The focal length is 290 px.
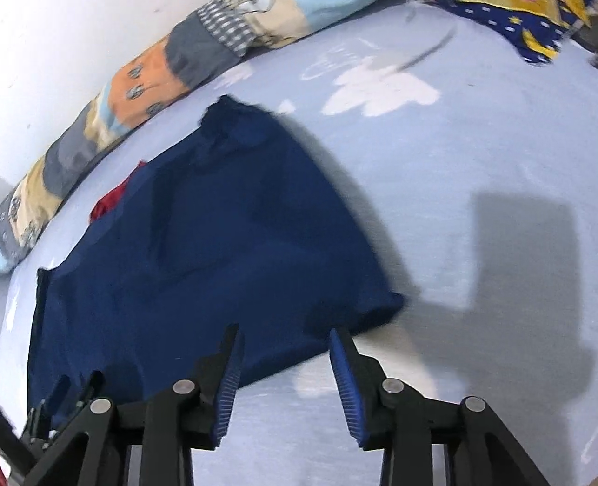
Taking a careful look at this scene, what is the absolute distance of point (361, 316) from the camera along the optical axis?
0.589ft

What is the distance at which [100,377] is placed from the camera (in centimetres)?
21.5

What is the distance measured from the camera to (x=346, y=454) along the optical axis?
15.2 cm

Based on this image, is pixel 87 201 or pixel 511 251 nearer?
pixel 511 251

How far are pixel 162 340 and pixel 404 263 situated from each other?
0.745 feet

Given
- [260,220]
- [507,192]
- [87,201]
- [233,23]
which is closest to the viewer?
[507,192]

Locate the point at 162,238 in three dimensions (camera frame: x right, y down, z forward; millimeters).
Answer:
(-158, -7, 303)

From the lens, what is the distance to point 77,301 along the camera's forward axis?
1.092 ft

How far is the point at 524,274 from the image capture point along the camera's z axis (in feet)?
0.507

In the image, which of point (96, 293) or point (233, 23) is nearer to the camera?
point (96, 293)

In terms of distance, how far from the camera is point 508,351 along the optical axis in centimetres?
14.0

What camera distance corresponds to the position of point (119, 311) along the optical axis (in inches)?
11.15

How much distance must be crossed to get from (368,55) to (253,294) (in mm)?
352

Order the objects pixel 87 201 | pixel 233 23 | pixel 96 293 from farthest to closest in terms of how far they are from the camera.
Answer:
1. pixel 87 201
2. pixel 233 23
3. pixel 96 293

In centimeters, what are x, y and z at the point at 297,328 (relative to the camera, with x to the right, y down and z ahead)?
(0.0, 5.9, 19.2)

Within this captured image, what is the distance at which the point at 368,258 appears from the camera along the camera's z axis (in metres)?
0.193

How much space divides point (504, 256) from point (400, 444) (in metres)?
0.173

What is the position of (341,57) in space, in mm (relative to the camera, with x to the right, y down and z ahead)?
(66, -272, 351)

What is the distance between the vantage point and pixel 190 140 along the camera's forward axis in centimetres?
36.3

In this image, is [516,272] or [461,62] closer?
[516,272]

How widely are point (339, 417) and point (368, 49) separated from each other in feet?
1.445

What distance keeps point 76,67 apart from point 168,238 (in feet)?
3.409

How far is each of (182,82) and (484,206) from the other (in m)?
0.563
